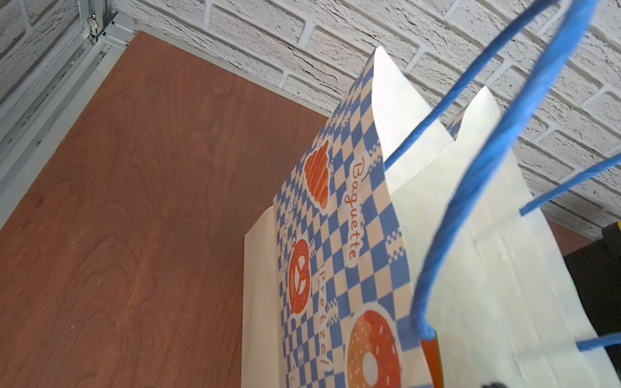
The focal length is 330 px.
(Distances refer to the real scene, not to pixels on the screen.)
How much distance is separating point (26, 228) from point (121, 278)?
97mm

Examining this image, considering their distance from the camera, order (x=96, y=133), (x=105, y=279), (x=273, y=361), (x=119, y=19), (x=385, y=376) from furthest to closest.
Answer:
1. (x=119, y=19)
2. (x=96, y=133)
3. (x=105, y=279)
4. (x=273, y=361)
5. (x=385, y=376)

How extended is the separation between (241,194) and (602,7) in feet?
1.789

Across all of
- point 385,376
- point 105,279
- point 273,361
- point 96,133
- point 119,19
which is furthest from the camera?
point 119,19

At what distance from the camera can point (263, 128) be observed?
1.683ft

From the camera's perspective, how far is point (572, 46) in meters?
0.060

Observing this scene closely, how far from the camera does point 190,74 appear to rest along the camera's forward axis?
0.506m

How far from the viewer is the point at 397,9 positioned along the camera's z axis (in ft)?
1.583

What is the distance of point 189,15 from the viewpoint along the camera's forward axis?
527mm

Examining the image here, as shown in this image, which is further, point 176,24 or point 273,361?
point 176,24

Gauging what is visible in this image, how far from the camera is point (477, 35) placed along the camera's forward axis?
496 millimetres

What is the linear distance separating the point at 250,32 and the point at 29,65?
11.21 inches

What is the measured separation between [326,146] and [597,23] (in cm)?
50.1

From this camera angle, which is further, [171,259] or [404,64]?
[404,64]

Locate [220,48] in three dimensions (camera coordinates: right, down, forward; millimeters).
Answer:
(-146, -221, 558)

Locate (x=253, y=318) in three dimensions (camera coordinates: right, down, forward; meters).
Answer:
(-0.056, 0.117, 0.327)

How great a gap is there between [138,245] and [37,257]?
0.272 feet

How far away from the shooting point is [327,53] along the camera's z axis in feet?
1.785

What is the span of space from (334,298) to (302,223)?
74 millimetres

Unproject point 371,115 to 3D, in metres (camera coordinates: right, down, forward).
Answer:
(0.032, -0.038, 0.173)

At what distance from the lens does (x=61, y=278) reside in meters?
0.314

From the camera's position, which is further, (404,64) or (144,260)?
(404,64)

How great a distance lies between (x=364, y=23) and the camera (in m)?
0.502
